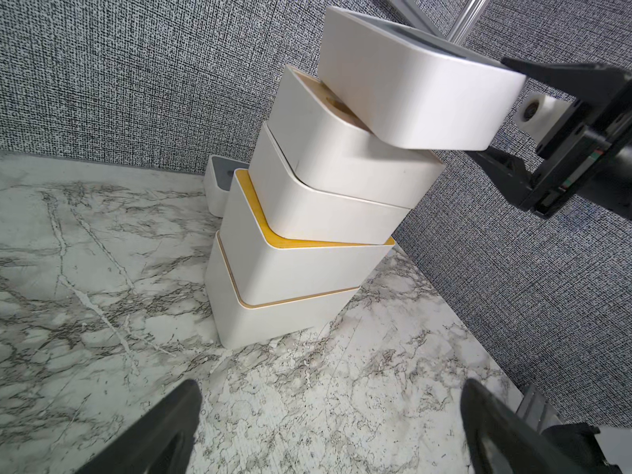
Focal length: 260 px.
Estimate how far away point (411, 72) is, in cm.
16.6
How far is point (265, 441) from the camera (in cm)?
30.6
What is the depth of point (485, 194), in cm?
71.0
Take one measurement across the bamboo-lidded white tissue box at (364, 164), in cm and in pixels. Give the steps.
Actual size ≈ 18.9 cm
Edge pixels: (272, 106), (419, 200)
Apparent size = √((419 − 272)² + (200 − 106)²) = 174 px
